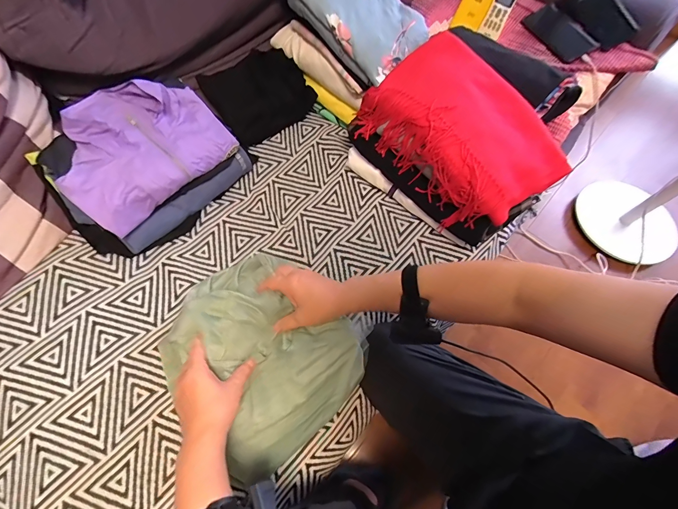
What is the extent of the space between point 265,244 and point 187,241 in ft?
0.51

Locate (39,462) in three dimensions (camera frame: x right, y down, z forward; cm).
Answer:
(-44.2, 30.6, 48.6)

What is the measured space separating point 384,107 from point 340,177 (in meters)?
0.18

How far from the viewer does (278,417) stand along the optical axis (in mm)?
459

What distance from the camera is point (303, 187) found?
0.74 metres

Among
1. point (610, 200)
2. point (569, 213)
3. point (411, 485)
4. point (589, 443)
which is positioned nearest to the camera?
point (589, 443)

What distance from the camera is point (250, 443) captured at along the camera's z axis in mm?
457

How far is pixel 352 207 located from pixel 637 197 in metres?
1.24

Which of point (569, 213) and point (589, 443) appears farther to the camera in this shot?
point (569, 213)

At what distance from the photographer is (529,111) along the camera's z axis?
0.57 meters

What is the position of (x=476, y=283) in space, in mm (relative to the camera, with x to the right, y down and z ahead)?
(165, 35, 396)

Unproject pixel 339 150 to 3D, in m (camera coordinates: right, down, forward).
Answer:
(0.001, -0.244, 0.772)

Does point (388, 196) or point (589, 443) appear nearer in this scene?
point (589, 443)

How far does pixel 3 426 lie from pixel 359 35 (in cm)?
87.7

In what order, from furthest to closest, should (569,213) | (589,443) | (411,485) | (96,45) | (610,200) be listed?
(610,200)
(569,213)
(411,485)
(96,45)
(589,443)

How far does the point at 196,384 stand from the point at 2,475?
0.35m

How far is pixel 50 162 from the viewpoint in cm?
55.6

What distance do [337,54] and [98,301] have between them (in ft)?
2.13

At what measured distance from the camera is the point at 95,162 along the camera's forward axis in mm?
549

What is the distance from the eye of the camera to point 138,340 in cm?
56.6

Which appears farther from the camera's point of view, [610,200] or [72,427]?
[610,200]

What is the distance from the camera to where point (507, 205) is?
57.6 centimetres

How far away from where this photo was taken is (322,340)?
1.614ft
